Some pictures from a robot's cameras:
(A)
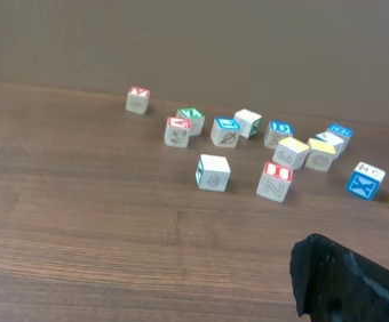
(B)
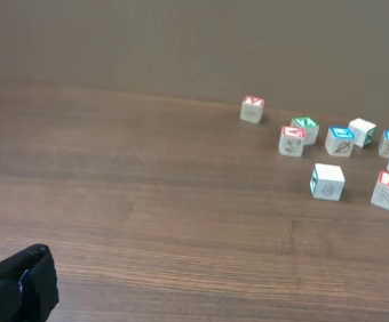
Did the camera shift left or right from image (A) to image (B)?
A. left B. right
A
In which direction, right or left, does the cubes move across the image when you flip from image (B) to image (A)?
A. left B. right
A
